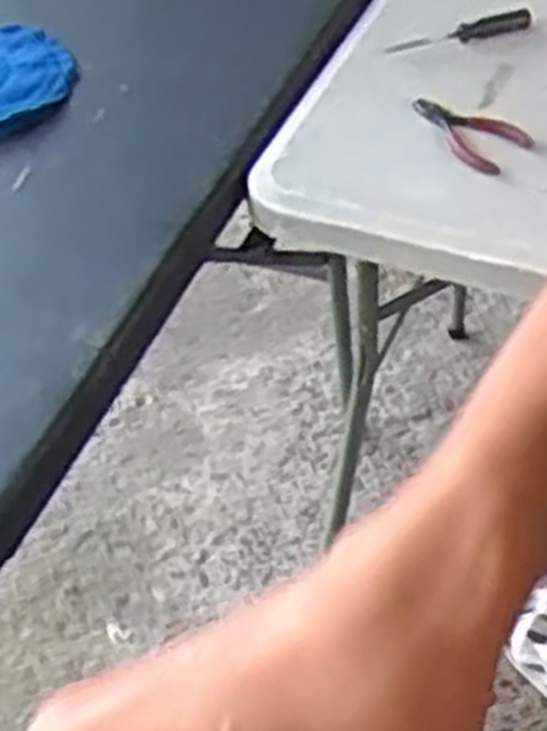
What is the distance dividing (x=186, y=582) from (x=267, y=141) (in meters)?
0.735

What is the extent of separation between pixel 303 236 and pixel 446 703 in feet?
2.427

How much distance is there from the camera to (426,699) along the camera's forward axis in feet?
0.601

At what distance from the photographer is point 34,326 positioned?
30.58 inches

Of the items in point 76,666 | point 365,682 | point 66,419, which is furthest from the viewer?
point 76,666

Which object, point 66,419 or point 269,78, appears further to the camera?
point 269,78

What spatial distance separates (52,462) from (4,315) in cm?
11.5

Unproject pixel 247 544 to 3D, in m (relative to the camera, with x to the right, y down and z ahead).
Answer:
(-0.038, 0.259, 1.529)

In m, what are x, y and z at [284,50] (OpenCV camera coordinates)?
(0.012, -0.287, 1.038)

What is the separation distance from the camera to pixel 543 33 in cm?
103.1

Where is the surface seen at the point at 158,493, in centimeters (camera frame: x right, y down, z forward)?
(-17.6, 19.7, 163.6)

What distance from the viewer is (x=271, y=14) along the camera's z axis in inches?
42.18

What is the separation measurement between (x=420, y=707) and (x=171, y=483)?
1478 millimetres

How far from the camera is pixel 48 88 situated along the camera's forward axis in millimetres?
1002

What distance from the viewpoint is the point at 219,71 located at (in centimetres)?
103.1

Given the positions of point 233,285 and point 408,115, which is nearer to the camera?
point 408,115

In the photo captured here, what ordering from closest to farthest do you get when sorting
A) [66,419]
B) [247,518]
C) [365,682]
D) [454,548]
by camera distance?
[365,682] → [454,548] → [66,419] → [247,518]

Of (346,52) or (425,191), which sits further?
(346,52)

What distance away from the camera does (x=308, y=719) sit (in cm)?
17.7

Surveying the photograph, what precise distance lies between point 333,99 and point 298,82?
1.66 inches

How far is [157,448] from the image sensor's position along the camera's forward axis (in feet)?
5.584

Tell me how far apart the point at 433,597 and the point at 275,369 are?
1.585 metres

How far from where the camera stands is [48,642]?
1.459 metres
